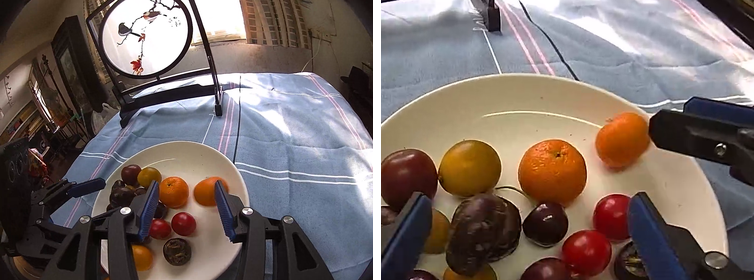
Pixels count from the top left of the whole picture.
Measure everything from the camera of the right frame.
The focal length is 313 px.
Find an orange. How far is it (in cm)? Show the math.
Location: (621, 140)
Edges: (602, 162), (644, 118)
Span in pixels = √((644 - 602)² + (162 - 118)²) = 61 px
Real span ≈ 4.5 cm
Distance = focal length · real span / span in pixels = 313 · 4.5 / 61 = 23.1 cm
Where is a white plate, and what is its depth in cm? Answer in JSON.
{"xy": [542, 99], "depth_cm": 26.1}
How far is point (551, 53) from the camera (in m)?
0.357
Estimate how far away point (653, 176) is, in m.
0.230
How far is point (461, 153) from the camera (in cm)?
19.1
